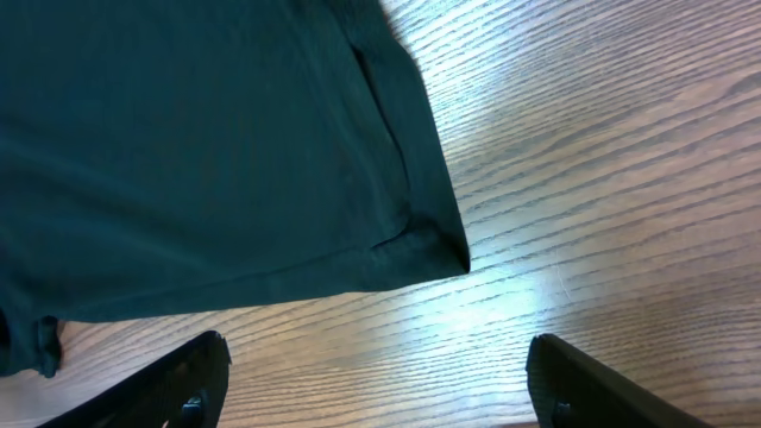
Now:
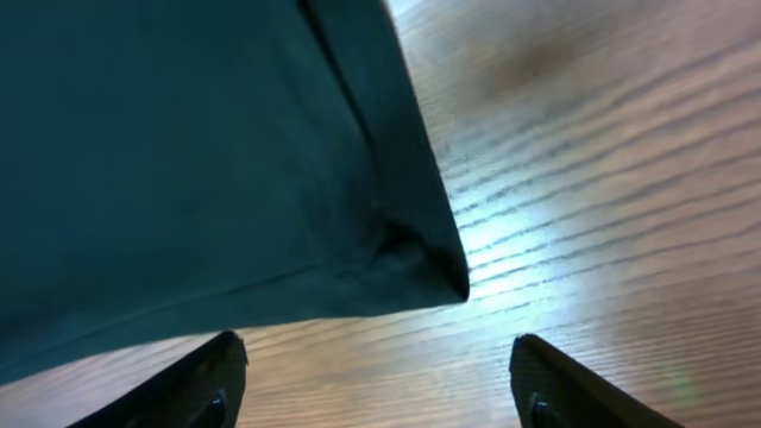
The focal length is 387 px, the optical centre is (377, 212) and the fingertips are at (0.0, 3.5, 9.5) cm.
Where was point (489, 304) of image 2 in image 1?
[468, 296]
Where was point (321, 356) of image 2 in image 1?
[333, 339]
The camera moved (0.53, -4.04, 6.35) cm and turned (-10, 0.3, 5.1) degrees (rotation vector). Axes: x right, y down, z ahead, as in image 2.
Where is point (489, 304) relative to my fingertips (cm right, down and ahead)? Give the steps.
In image 1: (468, 296)
Lens distortion: small
Corrected for the turn = (468, 296) rotated by (10, -0.3, -5.1) degrees = (468, 219)
Parallax in y = 219 - 304 = -85 px
Pixels from centre = 219 - 212 = 7 px
Depth = (focal length * move down - pixels from centre * move ahead) / parallax = (387 * (-4.04) - 7 * 6.35) / (-85) = (-1563.48 - 44.45) / (-85) = -1607.93 / (-85) = 18.9 cm
Right of the camera = (x - centre x) * depth / focal length = (489 - 377) * 18.9 / 387 = 5.5 cm
Down from the camera = (y - centre y) * depth / focal length = (304 - 212) * 18.9 / 387 = 4.5 cm
Offset = (right, down, depth) - fingertips = (5.5, 4.5, 18.9) - (0.0, 3.5, 9.5) = (5.5, 1.0, 9.4) cm
Between the fingers? no
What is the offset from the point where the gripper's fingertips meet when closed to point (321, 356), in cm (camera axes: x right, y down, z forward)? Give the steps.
In image 1: (333, 339)
Lens distortion: small
Corrected for the turn = (333, 339) rotated by (10, -0.3, -5.1) degrees = (341, 271)
Parallax in y = 271 - 356 = -85 px
Pixels from centre = 271 - 212 = 59 px
Depth = (focal length * move down - pixels from centre * move ahead) / parallax = (387 * (-4.04) - 59 * 6.35) / (-85) = (-1563.48 - 374.65) / (-85) = -1938.13 / (-85) = 22.8 cm
Right of the camera = (x - centre x) * depth / focal length = (321 - 377) * 22.8 / 387 = -3.3 cm
Down from the camera = (y - centre y) * depth / focal length = (356 - 212) * 22.8 / 387 = 8.5 cm
Offset = (right, down, depth) - fingertips = (-3.3, 8.5, 22.8) - (0.0, 3.5, 9.5) = (-3.3, 5.0, 13.3) cm
Between the fingers? no
